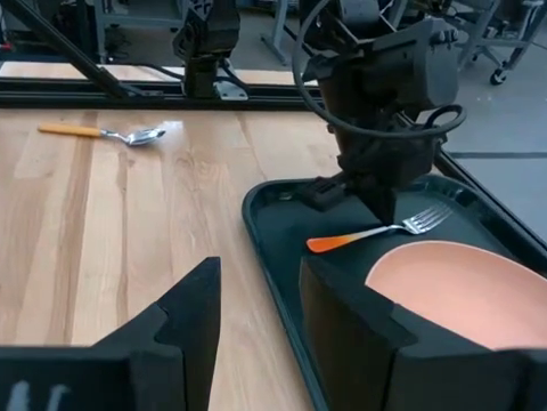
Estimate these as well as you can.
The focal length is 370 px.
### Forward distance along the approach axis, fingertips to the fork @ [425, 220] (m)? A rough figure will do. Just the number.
0.35

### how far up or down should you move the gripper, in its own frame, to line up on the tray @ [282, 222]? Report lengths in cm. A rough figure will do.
12 down

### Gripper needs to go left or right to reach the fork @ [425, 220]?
right

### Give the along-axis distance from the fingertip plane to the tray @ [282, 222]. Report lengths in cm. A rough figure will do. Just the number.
31

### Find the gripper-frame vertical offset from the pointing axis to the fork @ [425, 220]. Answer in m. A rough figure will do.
0.13 down

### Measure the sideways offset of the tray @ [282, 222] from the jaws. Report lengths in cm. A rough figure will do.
6 to the right

